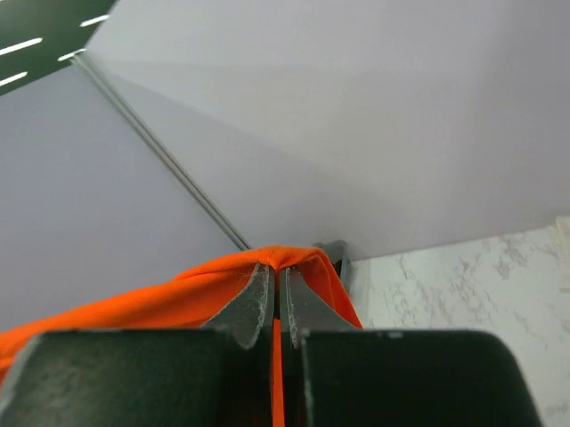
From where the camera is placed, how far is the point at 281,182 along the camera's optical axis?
39.19 inches

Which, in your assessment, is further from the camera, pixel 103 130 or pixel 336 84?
pixel 103 130

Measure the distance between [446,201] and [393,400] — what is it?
88.8 centimetres

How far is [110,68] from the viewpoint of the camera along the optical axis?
955mm

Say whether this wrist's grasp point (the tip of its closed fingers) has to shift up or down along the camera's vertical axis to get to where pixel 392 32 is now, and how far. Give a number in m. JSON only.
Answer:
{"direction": "up", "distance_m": 0.360}

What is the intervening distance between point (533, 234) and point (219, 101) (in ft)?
2.665

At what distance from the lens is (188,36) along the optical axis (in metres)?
0.803

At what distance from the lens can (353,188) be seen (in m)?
0.911

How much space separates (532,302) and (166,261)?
0.903 m

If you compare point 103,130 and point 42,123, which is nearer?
point 42,123

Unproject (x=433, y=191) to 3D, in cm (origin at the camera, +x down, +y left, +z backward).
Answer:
(-5.4, -35.7, -82.6)

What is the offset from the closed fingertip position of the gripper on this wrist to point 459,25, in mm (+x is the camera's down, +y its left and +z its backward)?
(-348, -306, -446)

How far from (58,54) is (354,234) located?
11.390 feet

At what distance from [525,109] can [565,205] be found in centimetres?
24.5

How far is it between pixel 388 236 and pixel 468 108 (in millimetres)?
408

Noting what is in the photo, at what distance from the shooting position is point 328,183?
0.933m

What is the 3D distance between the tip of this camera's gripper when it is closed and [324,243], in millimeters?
955

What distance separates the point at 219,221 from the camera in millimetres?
1190

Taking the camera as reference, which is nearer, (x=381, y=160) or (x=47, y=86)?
(x=381, y=160)

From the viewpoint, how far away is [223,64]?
0.817 m

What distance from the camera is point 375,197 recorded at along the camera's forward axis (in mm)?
904

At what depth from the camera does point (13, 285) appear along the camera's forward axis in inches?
29.17

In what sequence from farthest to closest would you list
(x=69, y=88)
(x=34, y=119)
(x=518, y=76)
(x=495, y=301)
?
(x=69, y=88) → (x=34, y=119) → (x=495, y=301) → (x=518, y=76)

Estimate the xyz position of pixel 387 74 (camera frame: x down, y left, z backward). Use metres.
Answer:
(-0.281, -0.209, -0.693)

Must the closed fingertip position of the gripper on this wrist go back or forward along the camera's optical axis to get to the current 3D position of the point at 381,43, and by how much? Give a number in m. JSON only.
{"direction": "forward", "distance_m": 0.511}

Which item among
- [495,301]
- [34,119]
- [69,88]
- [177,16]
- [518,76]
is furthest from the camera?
[69,88]

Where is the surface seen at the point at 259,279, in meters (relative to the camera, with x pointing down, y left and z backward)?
(0.021, 0.008, -0.112)
